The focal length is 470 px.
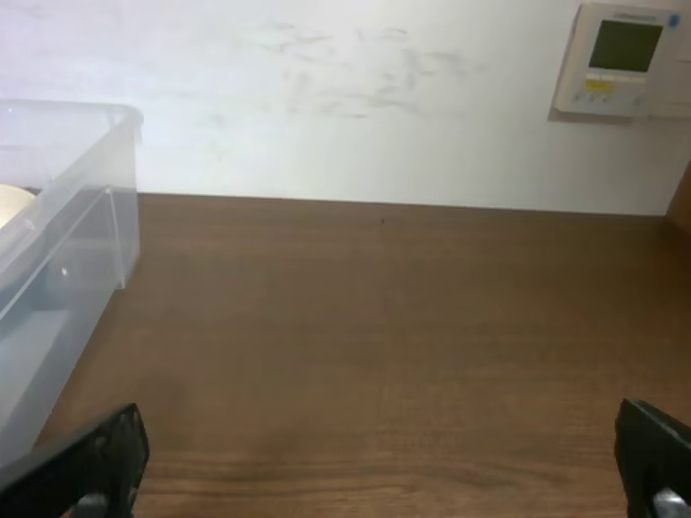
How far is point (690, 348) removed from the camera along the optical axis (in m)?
0.397

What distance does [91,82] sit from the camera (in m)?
0.538

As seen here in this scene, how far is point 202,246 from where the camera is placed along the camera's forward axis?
19.53 inches

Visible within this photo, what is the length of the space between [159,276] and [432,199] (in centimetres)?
36.0

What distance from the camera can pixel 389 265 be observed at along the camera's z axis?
0.489 metres

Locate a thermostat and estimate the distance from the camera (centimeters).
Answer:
(629, 53), 53.3 centimeters

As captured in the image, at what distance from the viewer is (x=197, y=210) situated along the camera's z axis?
56.7 cm

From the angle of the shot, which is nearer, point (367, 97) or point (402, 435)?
point (402, 435)

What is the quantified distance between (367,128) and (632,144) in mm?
356

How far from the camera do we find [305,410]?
314 mm

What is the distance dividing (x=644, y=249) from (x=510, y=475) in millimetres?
420

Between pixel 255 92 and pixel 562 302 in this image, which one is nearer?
pixel 562 302

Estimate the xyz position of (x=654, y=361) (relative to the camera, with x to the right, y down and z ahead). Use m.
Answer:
(0.261, 0.087, 0.378)

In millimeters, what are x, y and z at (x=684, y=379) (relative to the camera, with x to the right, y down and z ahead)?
(276, 98, 363)

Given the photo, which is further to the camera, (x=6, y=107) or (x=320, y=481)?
(x=6, y=107)

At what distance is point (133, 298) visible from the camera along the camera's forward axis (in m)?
0.411

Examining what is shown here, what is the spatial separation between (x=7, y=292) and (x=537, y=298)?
0.416 metres

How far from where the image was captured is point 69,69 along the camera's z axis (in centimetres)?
53.1
